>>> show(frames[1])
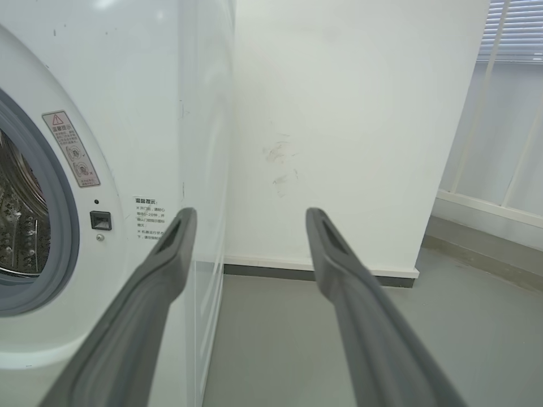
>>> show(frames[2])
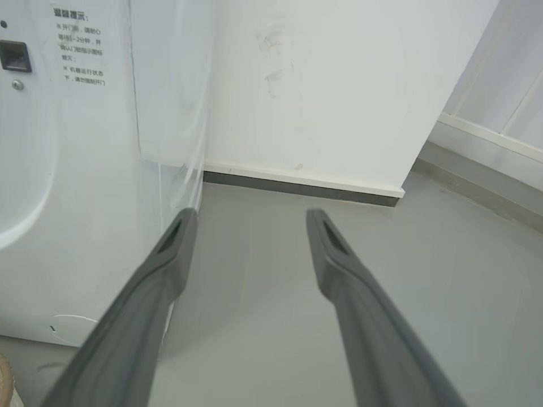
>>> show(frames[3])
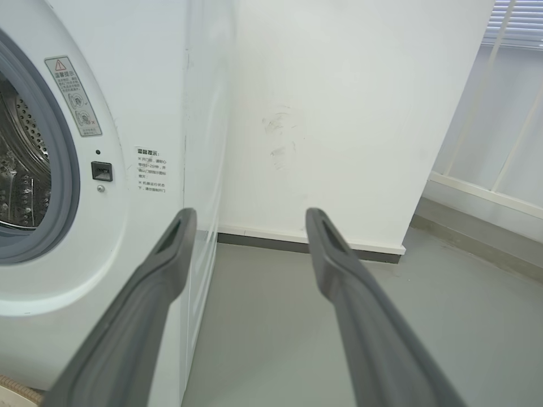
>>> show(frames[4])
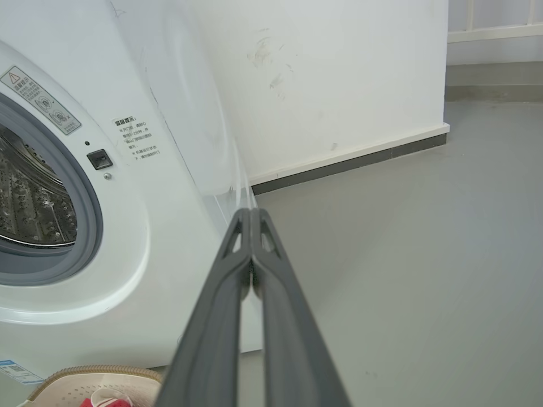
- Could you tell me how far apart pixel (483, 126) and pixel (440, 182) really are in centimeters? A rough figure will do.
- 36 centimeters
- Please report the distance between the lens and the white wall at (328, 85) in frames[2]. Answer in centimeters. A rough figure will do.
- 79 centimeters
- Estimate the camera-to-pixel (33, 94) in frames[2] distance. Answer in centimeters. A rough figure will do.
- 21 centimeters
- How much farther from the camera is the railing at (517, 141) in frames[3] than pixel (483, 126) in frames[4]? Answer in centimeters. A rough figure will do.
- 24 centimeters
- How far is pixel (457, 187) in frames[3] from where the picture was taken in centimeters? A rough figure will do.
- 144 centimeters
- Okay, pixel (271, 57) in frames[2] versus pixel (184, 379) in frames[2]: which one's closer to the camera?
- pixel (184, 379) in frames[2]
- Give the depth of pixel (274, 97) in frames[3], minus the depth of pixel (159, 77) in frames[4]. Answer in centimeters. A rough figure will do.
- 55 centimeters
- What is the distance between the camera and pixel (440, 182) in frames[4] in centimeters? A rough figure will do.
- 85 centimeters
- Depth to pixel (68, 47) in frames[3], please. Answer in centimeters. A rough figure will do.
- 25 centimeters
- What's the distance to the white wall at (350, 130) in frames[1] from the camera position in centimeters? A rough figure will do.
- 86 centimeters
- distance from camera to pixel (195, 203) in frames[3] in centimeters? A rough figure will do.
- 39 centimeters
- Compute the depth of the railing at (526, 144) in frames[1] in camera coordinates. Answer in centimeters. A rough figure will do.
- 122 centimeters
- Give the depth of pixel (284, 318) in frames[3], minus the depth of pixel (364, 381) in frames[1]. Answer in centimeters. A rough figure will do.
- 70 centimeters
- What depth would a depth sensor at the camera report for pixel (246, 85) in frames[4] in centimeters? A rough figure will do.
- 85 centimeters
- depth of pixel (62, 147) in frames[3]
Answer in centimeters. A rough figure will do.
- 29 centimeters
